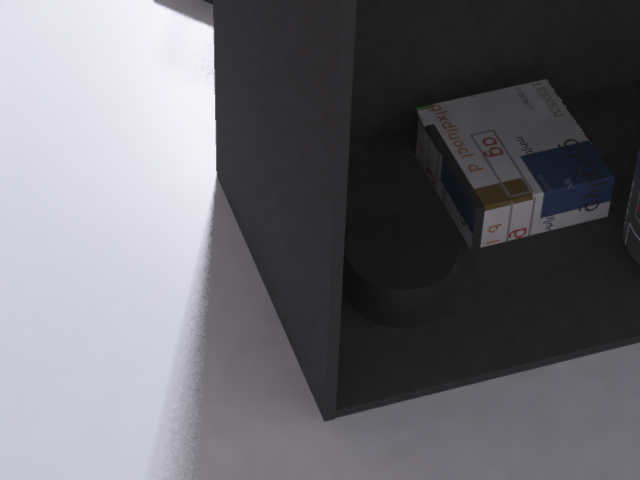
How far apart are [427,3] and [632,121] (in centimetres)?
13.6

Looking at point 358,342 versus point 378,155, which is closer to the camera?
point 358,342

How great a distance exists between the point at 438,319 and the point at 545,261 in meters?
0.07

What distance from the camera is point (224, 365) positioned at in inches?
31.93

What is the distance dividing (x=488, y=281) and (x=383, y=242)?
57 millimetres

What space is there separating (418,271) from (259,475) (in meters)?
0.12

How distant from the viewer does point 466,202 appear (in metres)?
0.85

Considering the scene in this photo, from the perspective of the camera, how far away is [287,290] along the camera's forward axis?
2.635ft

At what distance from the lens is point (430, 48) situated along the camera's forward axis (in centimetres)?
88.7

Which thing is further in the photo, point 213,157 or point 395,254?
point 213,157

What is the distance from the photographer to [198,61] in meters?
0.96

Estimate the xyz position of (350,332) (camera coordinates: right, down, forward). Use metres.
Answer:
(0.014, 0.042, 0.820)

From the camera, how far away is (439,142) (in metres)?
0.87

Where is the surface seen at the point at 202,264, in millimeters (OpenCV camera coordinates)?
(-56, 12, 855)

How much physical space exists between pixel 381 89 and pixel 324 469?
21.5 centimetres

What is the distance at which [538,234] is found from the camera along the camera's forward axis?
2.849ft

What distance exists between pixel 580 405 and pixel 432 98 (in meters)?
0.19

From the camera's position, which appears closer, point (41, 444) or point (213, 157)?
point (41, 444)

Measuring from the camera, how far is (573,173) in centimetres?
85.9

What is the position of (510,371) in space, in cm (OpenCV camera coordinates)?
(8.6, 5.9, 81.0)

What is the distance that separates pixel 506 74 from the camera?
91.7cm
